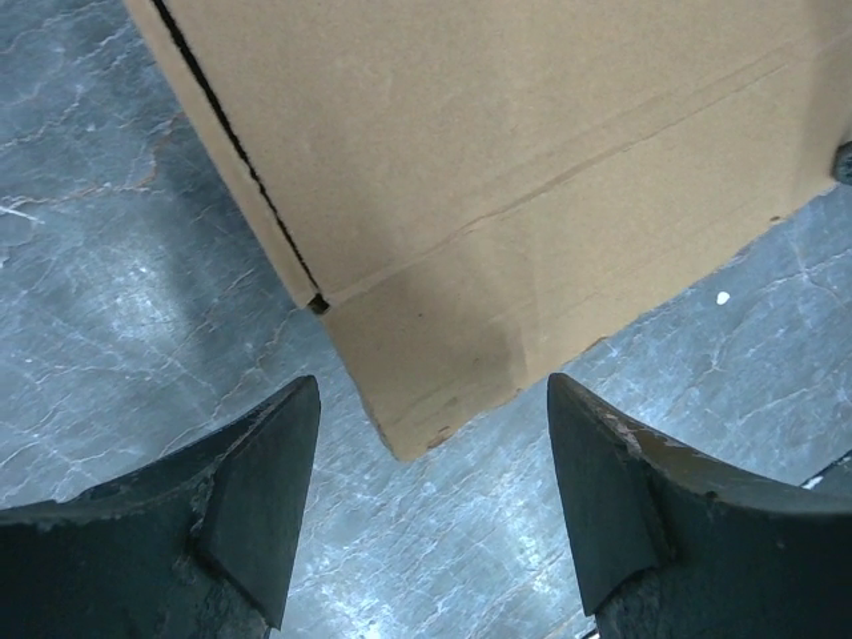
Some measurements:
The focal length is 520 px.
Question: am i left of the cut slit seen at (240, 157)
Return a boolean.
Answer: False

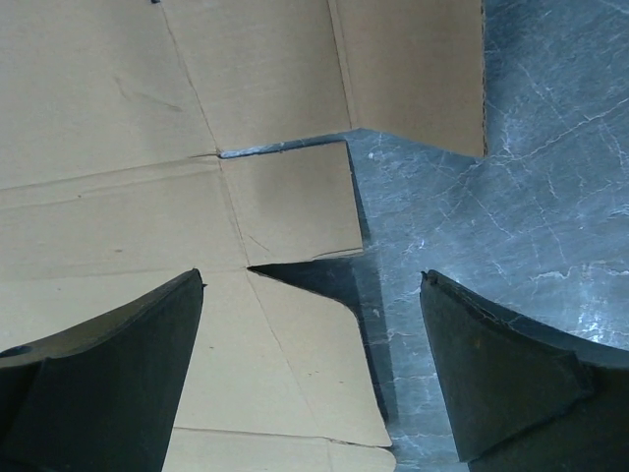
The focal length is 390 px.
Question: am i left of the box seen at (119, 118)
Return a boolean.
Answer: False

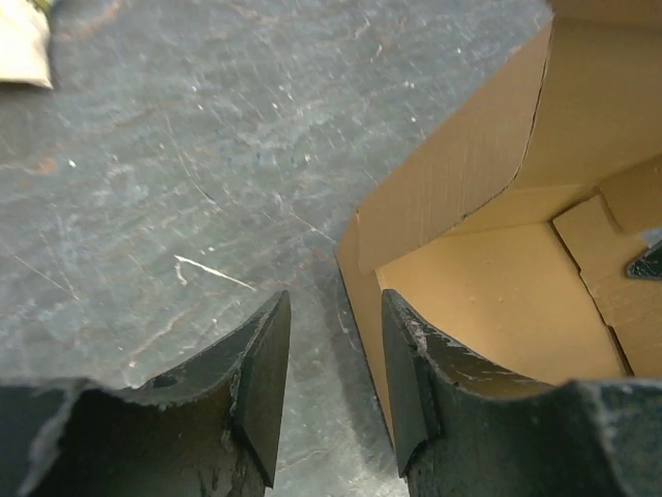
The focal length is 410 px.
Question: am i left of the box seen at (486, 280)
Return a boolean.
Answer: True

